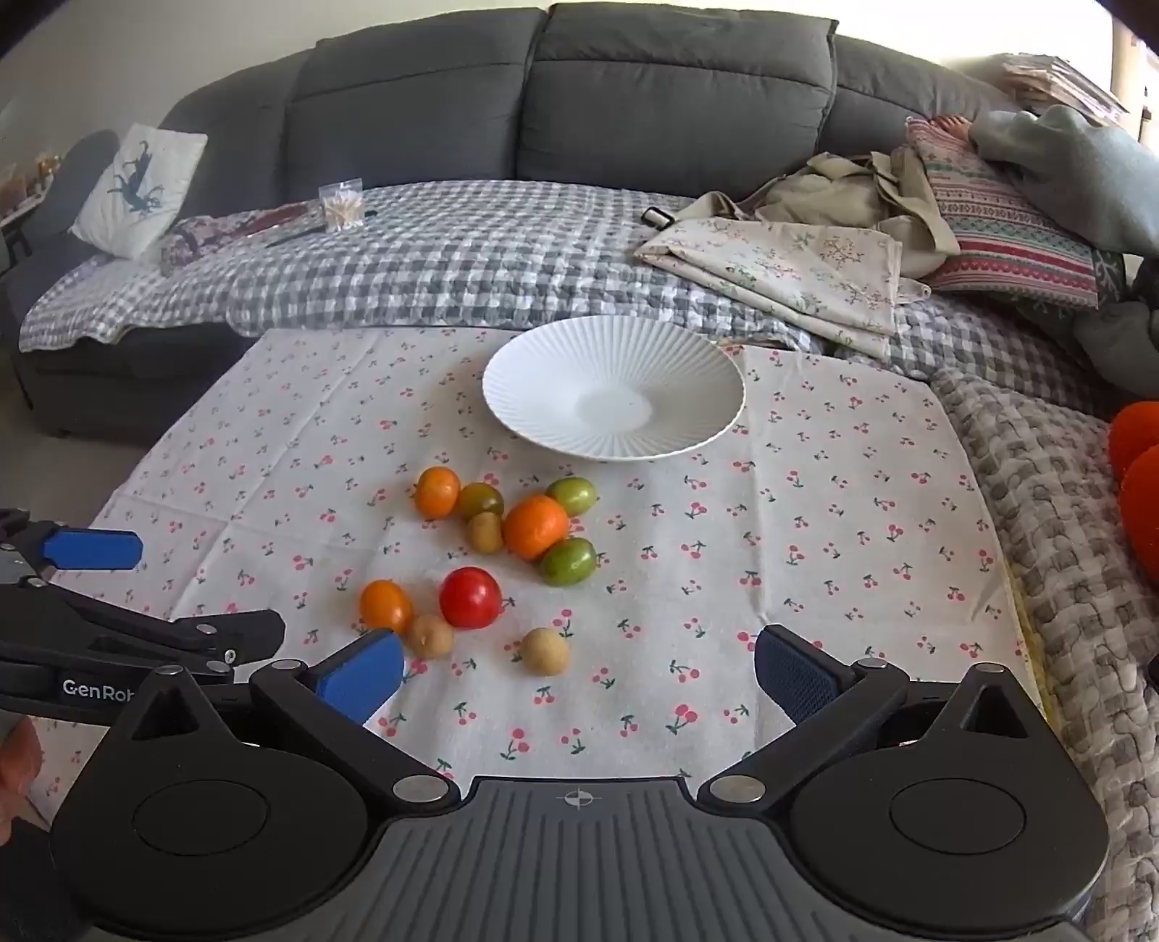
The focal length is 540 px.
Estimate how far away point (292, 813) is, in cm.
4.8
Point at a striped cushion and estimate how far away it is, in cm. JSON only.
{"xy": [1015, 253], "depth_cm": 46.5}
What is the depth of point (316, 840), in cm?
4.4
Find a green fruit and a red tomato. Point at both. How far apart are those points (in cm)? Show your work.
Green fruit: pixel (569, 561), depth ≈ 32.5 cm
Red tomato: pixel (469, 596), depth ≈ 29.7 cm
Difference across the image ≈ 5.9 cm
Depth difference = 32.5 - 29.7 = 2.8 cm
Distance = √(difference across the image² + depth difference²) = √(5.9² + 2.8²) = 6.5 cm
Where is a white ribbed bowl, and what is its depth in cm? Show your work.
Pixel: (609, 387)
Edge pixels: (483, 388), (744, 388)
Apparent span = 744 - 483 = 261 px
Actual span ≈ 21.2 cm
Depth = focal length × actual span / apparent span = 540 × 21.2 / 261 = 43.9 cm
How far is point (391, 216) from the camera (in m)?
0.74
